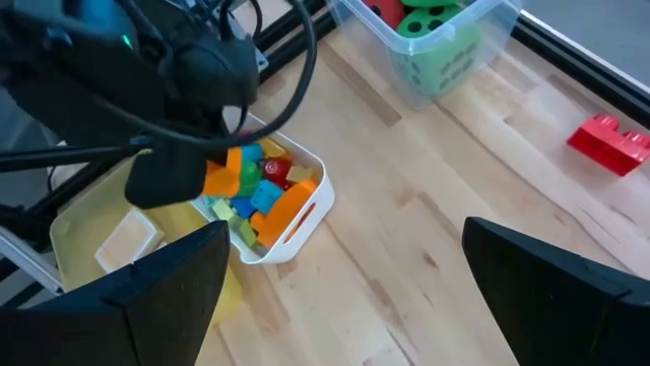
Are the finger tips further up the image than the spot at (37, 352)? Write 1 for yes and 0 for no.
1.
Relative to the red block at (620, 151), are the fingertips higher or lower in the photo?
The fingertips are lower in the photo.
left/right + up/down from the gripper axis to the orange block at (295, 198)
Move the gripper 4.2 centimetres left and 9.0 centimetres down.
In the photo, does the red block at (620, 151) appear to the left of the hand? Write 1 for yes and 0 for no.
0
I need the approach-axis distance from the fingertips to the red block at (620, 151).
22.6 centimetres forward.
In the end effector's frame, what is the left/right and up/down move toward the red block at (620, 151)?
To center the red block at (620, 151) on the tool axis, the gripper moves 29.0 centimetres right and 3.4 centimetres down.
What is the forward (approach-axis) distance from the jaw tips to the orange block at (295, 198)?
23.7 centimetres forward.
